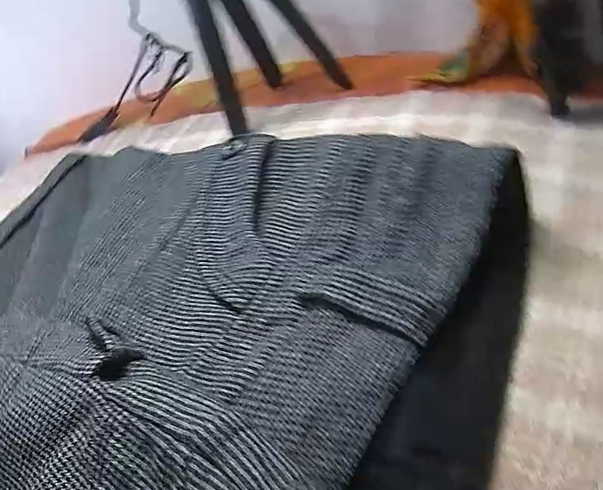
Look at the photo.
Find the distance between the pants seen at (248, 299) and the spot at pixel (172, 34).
About 34.9 cm
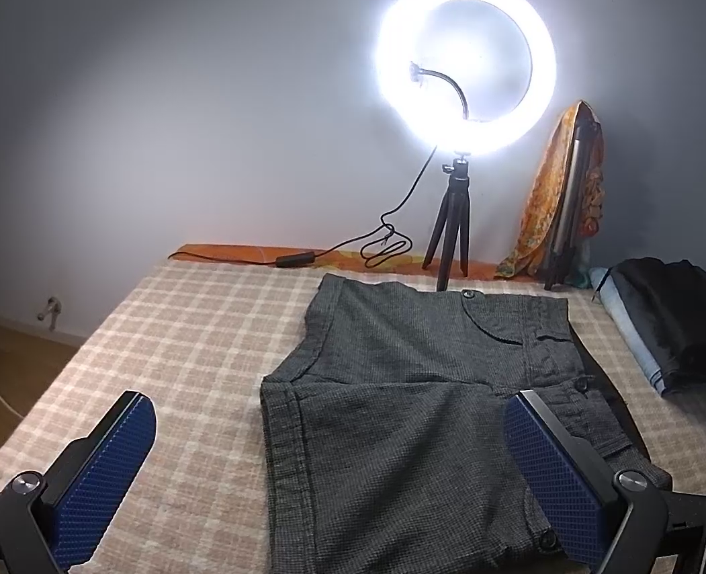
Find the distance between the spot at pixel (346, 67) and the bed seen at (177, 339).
About 48.1 cm
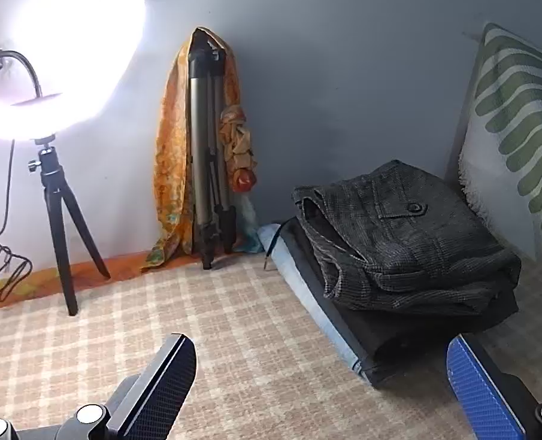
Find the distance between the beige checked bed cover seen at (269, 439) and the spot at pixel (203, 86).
About 38.7 cm
